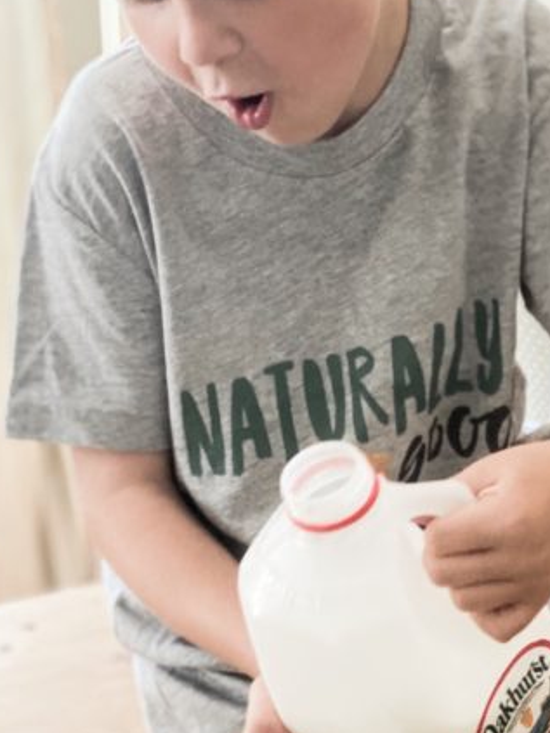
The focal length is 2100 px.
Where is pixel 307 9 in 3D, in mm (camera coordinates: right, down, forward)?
(17, -179, 1080)

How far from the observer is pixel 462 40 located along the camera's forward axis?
128 centimetres

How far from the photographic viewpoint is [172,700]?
4.15 ft

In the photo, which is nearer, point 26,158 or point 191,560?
point 191,560

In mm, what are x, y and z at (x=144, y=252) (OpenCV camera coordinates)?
(-77, -67, 1255)

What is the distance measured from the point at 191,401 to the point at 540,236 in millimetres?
234

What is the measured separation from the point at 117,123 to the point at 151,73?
1.5 inches

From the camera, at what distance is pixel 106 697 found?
1.42 metres

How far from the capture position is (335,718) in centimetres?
93

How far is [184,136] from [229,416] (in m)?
0.17

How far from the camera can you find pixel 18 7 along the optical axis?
2.58m

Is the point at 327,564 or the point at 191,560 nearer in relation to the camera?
the point at 327,564

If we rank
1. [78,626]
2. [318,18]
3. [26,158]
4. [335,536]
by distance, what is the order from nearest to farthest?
1. [335,536]
2. [318,18]
3. [78,626]
4. [26,158]

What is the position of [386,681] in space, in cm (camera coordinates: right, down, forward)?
(5, 14, 91)

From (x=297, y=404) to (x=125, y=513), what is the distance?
0.40 feet

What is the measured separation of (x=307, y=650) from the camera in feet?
2.99

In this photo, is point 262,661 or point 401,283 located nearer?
point 262,661

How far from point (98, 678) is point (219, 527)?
0.71 feet

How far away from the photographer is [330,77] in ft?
3.69

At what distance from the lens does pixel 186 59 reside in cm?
106

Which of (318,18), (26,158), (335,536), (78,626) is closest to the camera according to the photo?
(335,536)

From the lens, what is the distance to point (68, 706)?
139cm

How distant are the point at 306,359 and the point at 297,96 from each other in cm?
19
